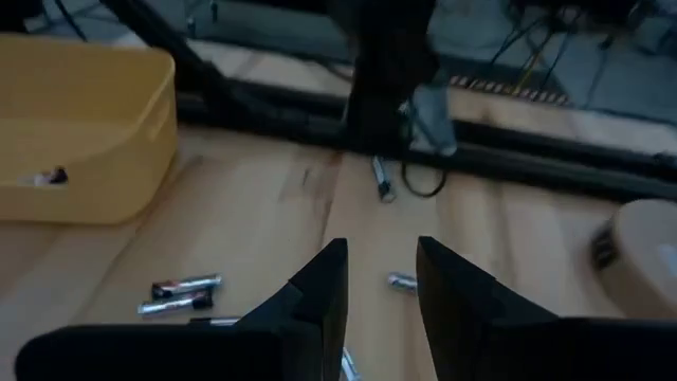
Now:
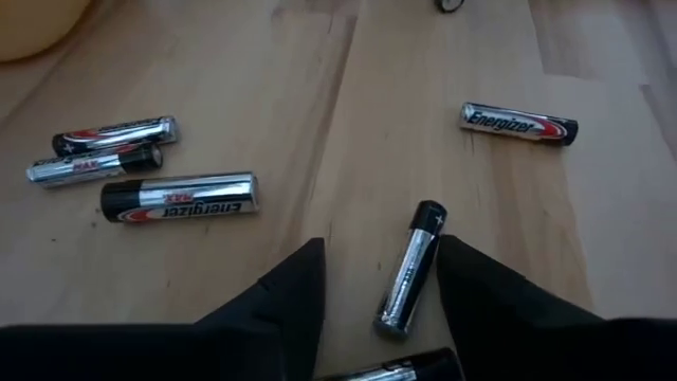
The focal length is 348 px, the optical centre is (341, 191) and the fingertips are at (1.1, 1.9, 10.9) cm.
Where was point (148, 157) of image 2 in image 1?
[209, 300]
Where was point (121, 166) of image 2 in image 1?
[192, 306]
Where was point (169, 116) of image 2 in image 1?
[219, 273]
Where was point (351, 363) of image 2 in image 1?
out of view
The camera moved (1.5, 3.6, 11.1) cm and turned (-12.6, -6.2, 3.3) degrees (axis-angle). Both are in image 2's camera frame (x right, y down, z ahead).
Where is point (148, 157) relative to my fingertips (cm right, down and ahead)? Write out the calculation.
In image 1: (209, 300)
Lens distortion: small
Corrected for the turn = (209, 300) rotated by (12.6, 6.2, -3.3) degrees = (259, 224)
Shift in x = 259 - 148 = 111 px
Pixels from centre = 259 - 341 = -82 px
Depth = (focal length * move right - pixels from centre * move ahead) / shift = (348 * 1.5 - (-82) * 11.1) / 111 = (522 - (-910.2)) / 111 = 1432.2 / 111 = 12.9 cm
Right of the camera = (x - centre x) * depth / focal length = (148 - 341) * 12.9 / 348 = -7.2 cm
Down from the camera = (y - centre y) * depth / focal length = (157 - 191) * 12.9 / 348 = -1.3 cm
Offset = (right, down, depth) - fingertips = (-7.2, -1.3, 12.9) - (1.1, 1.9, 10.9) = (-8.3, -3.2, 2.0) cm
Between the fingers? no
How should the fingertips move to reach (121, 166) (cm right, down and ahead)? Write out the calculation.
In image 1: (192, 306)
Lens distortion: small
Corrected for the turn = (192, 306) rotated by (12.6, 6.2, -3.3) degrees = (245, 230)
Shift in x = 245 - 121 = 124 px
Pixels from centre = 245 - 341 = -96 px
Depth = (focal length * move right - pixels from centre * move ahead) / shift = (348 * 1.5 - (-96) * 11.1) / 124 = (522 - (-1065.6)) / 124 = 1587.6 / 124 = 12.8 cm
Right of the camera = (x - centre x) * depth / focal length = (121 - 341) * 12.8 / 348 = -8.1 cm
Down from the camera = (y - centre y) * depth / focal length = (166 - 191) * 12.8 / 348 = -0.9 cm
Offset = (right, down, depth) - fingertips = (-8.1, -0.9, 12.8) - (1.1, 1.9, 10.9) = (-9.2, -2.8, 1.9) cm
Between the fingers? no
